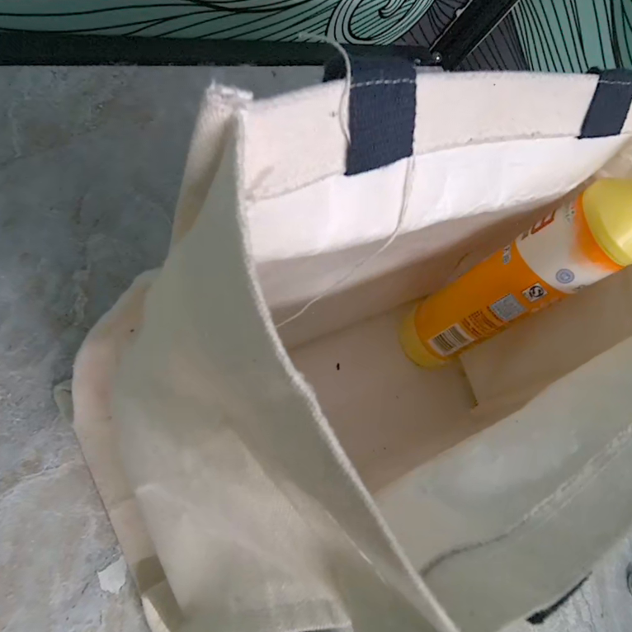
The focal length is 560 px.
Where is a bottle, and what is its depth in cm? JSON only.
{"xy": [596, 231], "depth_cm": 33.6}
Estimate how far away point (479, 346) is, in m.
0.50
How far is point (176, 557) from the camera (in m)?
0.27
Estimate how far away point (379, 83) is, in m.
0.18
